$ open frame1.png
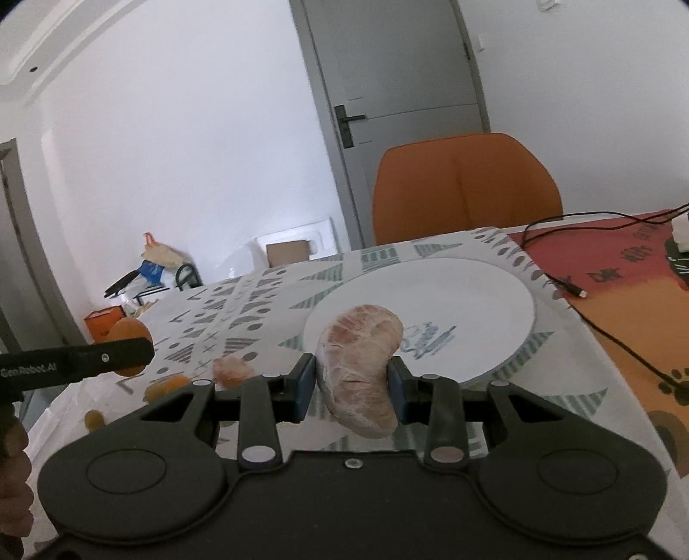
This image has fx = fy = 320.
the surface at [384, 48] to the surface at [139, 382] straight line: 173cm
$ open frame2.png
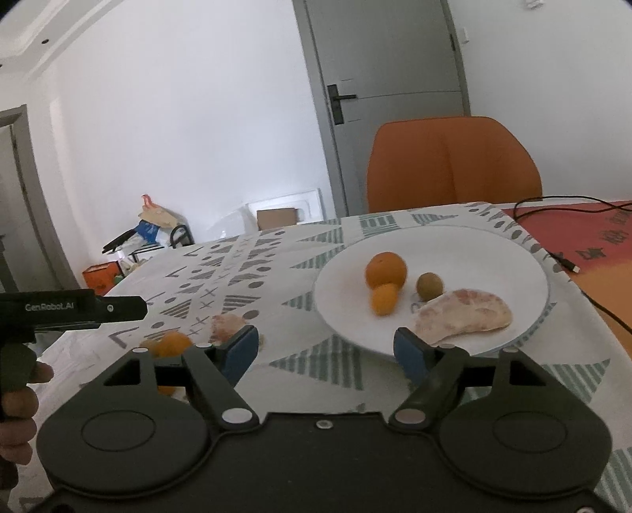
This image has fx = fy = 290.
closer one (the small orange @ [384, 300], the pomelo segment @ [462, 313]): the pomelo segment
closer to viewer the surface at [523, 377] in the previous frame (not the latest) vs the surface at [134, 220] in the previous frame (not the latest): the surface at [523, 377] in the previous frame (not the latest)
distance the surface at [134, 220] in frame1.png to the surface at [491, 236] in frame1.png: 216cm
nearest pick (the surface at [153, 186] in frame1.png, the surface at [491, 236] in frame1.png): the surface at [491, 236] in frame1.png
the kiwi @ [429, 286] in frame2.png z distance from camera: 25cm
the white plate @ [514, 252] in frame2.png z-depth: 24cm
